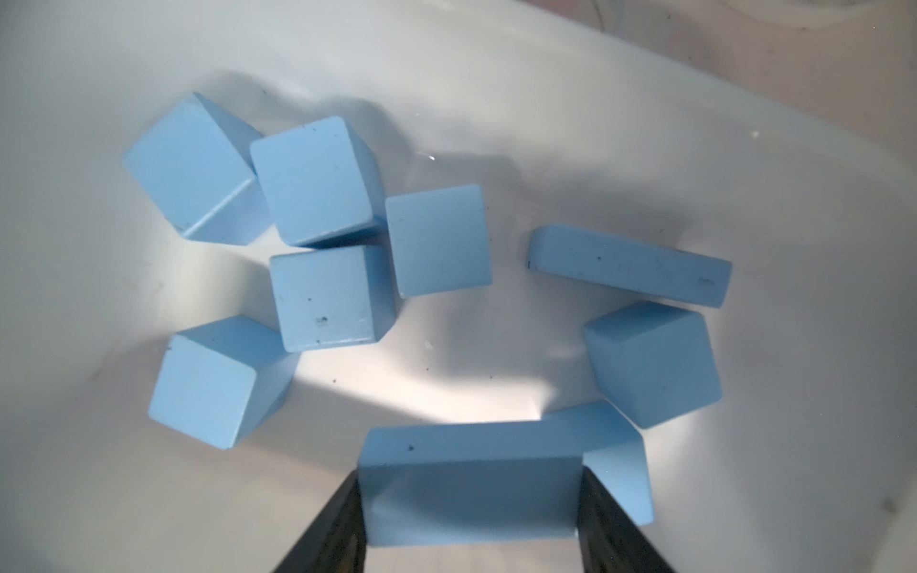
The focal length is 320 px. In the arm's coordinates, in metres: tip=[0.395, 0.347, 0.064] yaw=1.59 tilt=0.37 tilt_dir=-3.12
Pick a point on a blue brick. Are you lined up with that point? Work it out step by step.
Blue brick: pixel (316, 168)
Spot straight below the gripper: (465, 481)
Offset right in the image ≈ -0.045 m
Offset up in the image ≈ 0.087 m
Image right, in the arm's axes = (cos(yaw), sin(yaw)) = (cos(1.59), sin(1.59)) = (-0.019, 1.000)
Image up, in the arm's axes = (-sin(yaw), cos(yaw)) = (-1.000, -0.019)
Move = offset right * image right + offset up * image up = -0.045 * (-0.019, 1.000) + 0.087 * (-1.000, -0.019) = (-0.086, -0.047) m
New position = tip + move = (0.395, 0.347) + (-0.086, -0.047) = (0.309, 0.300) m
Length of the move = sqrt((-0.086)^2 + (-0.047)^2) = 0.098 m
Lined up (within 0.02 m)? 0.098 >= 0.02, so no
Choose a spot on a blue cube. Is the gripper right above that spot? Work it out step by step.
Blue cube: pixel (227, 368)
Spot straight below the gripper: (465, 481)
Offset right in the image ≈ -0.077 m
Offset up in the image ≈ 0.027 m
Image right, in the arm's axes = (cos(yaw), sin(yaw)) = (cos(1.59), sin(1.59)) = (-0.019, 1.000)
Image up, in the arm's axes = (-sin(yaw), cos(yaw)) = (-1.000, -0.019)
Move = offset right * image right + offset up * image up = -0.077 * (-0.019, 1.000) + 0.027 * (-1.000, -0.019) = (-0.026, -0.078) m
New position = tip + move = (0.395, 0.347) + (-0.026, -0.078) = (0.369, 0.269) m
Length of the move = sqrt((-0.026)^2 + (-0.078)^2) = 0.082 m
Lined up (within 0.02 m)? 0.082 >= 0.02, so no
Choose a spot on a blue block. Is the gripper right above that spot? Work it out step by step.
Blue block: pixel (189, 160)
Spot straight below the gripper: (465, 481)
Offset right in the image ≈ -0.082 m
Offset up in the image ≈ 0.089 m
Image right, in the arm's axes = (cos(yaw), sin(yaw)) = (cos(1.59), sin(1.59)) = (-0.019, 1.000)
Image up, in the arm's axes = (-sin(yaw), cos(yaw)) = (-1.000, -0.019)
Move = offset right * image right + offset up * image up = -0.082 * (-0.019, 1.000) + 0.089 * (-1.000, -0.019) = (-0.087, -0.084) m
New position = tip + move = (0.395, 0.347) + (-0.087, -0.084) = (0.308, 0.263) m
Length of the move = sqrt((-0.087)^2 + (-0.084)^2) = 0.121 m
Lined up (within 0.02 m)? 0.121 >= 0.02, so no
